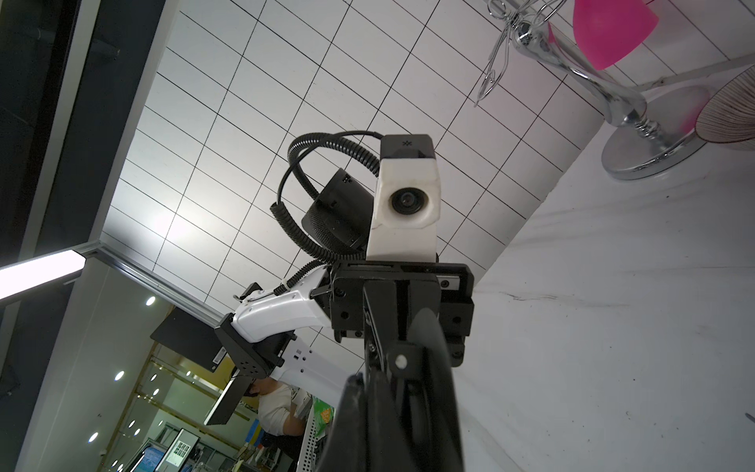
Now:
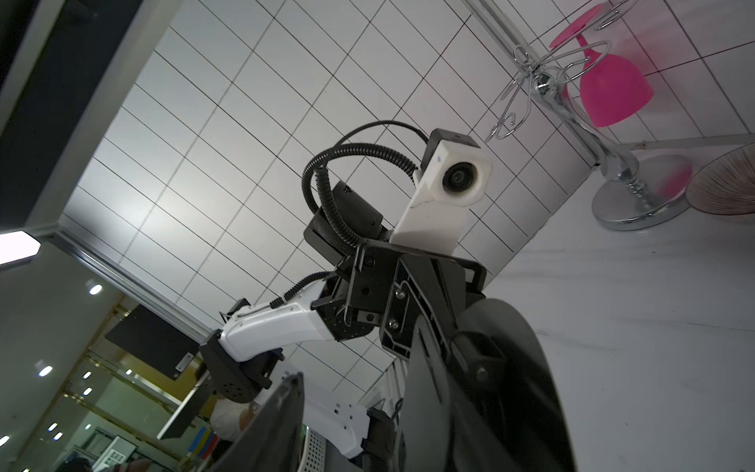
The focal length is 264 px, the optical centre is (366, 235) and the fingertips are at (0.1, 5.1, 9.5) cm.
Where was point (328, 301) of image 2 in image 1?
[325, 291]
